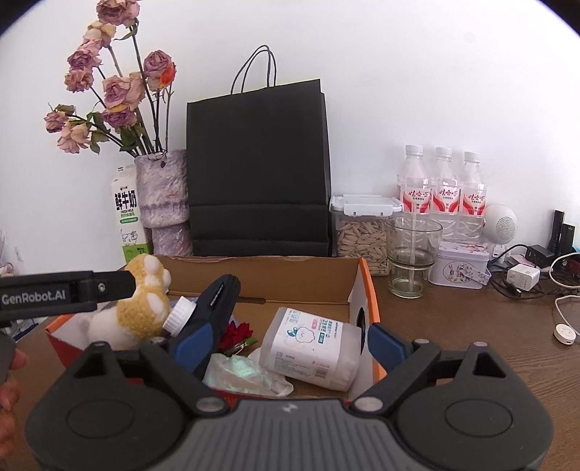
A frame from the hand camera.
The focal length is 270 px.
(1) Find the depth of the point at (334, 229). (in metres)
Solution: Depth: 0.450 meters.
(2) How distant is the point at (334, 229) from the point at (260, 129) (metres)?
Solution: It comes to 0.208 meters.
(3) For this image, determine the depth of the point at (423, 262). (in metres)
Solution: Roughly 0.352 meters.
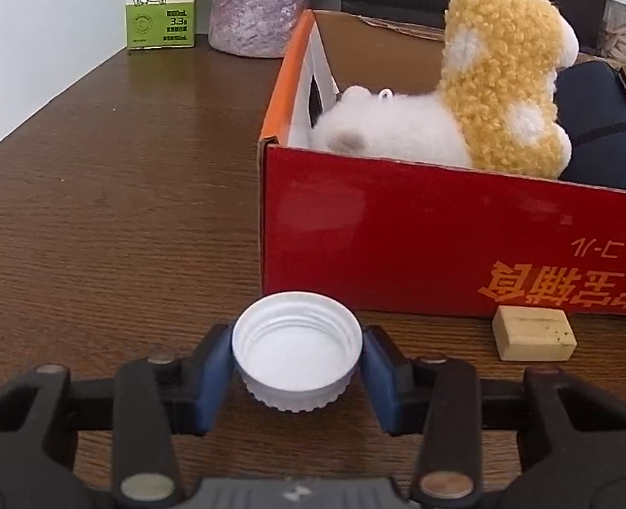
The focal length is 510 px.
(4) Find the depth of the point at (105, 134). (in metres)
Solution: Depth: 0.321 meters.
(5) How distant is the point at (472, 427) from the point at (410, 60) (metres)?
Solution: It comes to 0.332 meters.
(6) For this image, determine the depth of the point at (472, 427). (in metres)
Solution: Roughly 0.078 meters.
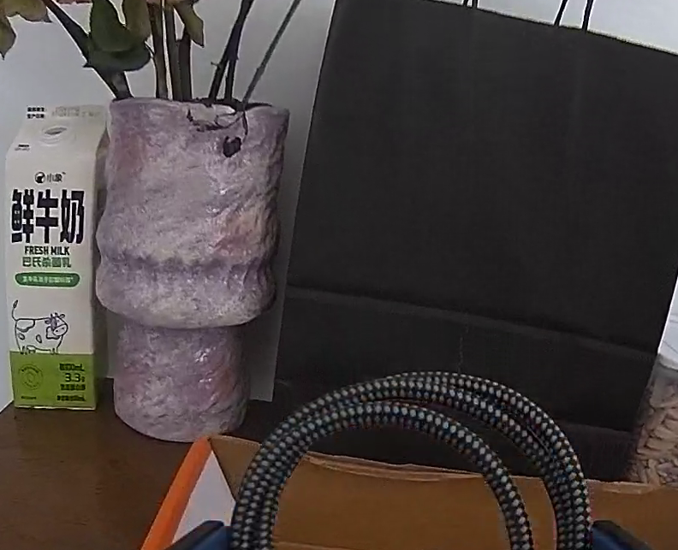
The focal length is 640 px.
(7) Find the depth of the point at (479, 250). (in metres)
Solution: Depth: 0.401 meters.
(8) How distant is the point at (262, 404) from the point at (162, 258) (metres)?
Solution: It comes to 0.157 meters.
(9) For this image, determine the depth of the point at (162, 258). (in metres)
Solution: Roughly 0.400 meters.
